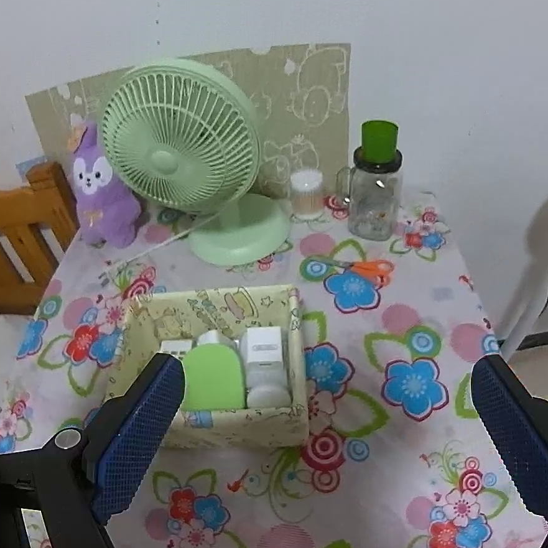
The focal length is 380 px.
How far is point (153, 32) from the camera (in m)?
0.485
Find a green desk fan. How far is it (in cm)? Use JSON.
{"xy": [187, 151], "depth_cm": 40.0}
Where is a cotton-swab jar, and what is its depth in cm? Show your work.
Location: (306, 195)
Edges: (306, 168), (306, 218)
Span in the image = 218 - 168 = 50 px
Physical span ≈ 8.4 cm
Distance = focal length · physical span / span in the image = 380 · 8.4 / 50 = 63.8 cm
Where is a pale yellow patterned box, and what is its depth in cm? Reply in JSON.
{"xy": [231, 429], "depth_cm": 32.0}
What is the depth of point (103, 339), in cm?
47.7
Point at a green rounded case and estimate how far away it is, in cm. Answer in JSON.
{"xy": [213, 378], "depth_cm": 37.8}
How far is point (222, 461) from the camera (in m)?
0.361
